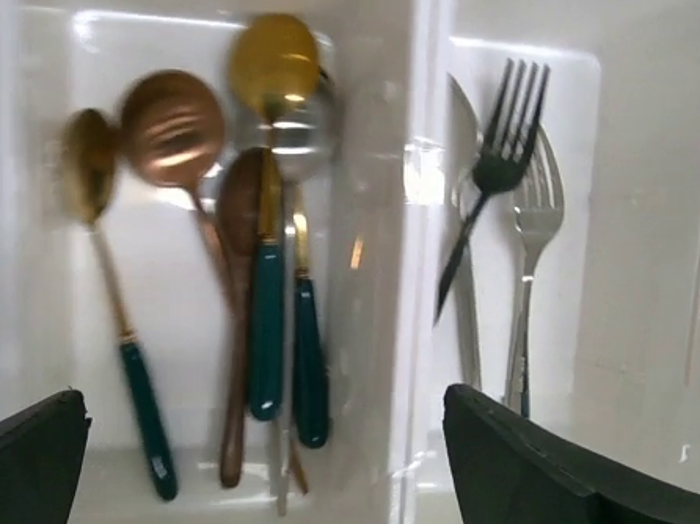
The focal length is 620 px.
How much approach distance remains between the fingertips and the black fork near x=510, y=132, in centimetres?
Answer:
18.4 cm.
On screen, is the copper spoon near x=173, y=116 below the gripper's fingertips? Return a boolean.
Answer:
False.
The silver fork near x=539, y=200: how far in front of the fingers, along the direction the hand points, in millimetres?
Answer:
172 mm.
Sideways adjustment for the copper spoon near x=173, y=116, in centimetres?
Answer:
4.2 cm to the left.
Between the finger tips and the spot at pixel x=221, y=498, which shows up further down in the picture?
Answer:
The spot at pixel x=221, y=498.
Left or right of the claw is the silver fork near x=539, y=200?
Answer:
Right.
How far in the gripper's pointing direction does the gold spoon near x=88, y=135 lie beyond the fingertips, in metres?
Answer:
0.143 m.
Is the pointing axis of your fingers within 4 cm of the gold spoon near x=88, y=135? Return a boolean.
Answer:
False
